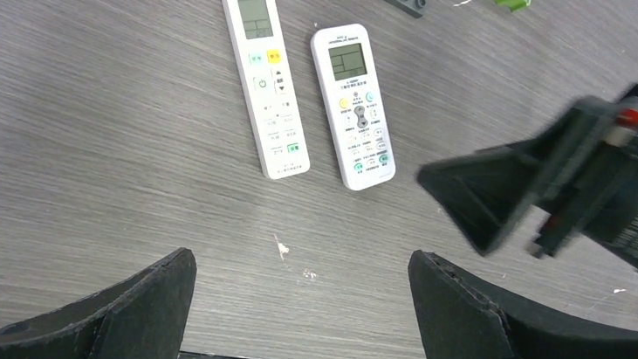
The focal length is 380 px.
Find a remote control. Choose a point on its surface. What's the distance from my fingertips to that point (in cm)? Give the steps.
Where the fingertips would meet: at (307, 257), depth ≈ 14.9 cm
Remote control: at (252, 17), depth ≈ 27.3 cm
Forward = object depth - fingertip depth = 27.3 - 14.9 = 12.4 cm
Right of the fingertips ≈ -4.3 cm
Down from the fingertips ≈ -15.8 cm
Distance = sqrt(forward^2 + right^2 + down^2) = sqrt(12.4^2 + (-4.3)^2 + (-15.8)^2) = 20.5 cm
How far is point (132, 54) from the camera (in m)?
0.264
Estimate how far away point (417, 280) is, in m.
0.143
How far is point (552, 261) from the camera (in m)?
0.459
